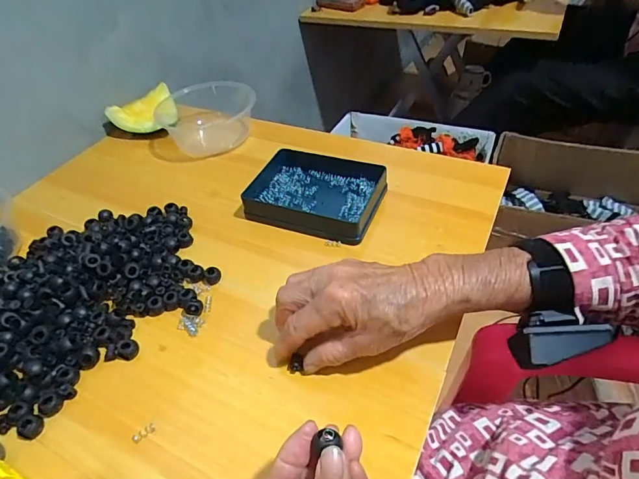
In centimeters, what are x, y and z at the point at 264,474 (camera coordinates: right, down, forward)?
(-3.9, 16.8, 28.7)

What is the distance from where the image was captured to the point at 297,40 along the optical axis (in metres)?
1.064

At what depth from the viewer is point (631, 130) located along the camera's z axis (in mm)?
922

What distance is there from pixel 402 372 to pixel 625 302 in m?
0.174

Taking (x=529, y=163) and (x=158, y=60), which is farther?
(x=529, y=163)

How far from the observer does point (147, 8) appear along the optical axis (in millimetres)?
636

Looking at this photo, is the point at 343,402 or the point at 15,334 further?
the point at 15,334

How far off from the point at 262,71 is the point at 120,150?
1.709ft

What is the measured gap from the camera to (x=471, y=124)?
3.324ft

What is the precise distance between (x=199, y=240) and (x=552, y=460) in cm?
38.1

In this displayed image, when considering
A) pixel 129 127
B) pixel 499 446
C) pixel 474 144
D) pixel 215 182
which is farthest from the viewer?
pixel 474 144

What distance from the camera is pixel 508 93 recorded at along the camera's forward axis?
0.951 meters

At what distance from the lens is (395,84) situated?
136.3cm

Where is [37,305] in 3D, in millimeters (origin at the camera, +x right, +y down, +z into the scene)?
(-271, 63, 388)

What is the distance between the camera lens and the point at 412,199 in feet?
1.575

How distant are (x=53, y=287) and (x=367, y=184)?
35.3 cm

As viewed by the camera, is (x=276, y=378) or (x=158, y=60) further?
(x=158, y=60)

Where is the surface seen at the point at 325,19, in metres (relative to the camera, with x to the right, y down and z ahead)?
(0.014, -0.561, 1.028)

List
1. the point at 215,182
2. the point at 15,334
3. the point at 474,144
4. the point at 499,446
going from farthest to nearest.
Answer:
the point at 474,144 > the point at 215,182 > the point at 15,334 > the point at 499,446

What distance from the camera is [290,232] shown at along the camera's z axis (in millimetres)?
460

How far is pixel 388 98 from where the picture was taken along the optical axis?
143.4 centimetres

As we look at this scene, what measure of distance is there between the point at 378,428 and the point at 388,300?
9.8 centimetres

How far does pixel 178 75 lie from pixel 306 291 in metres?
0.572
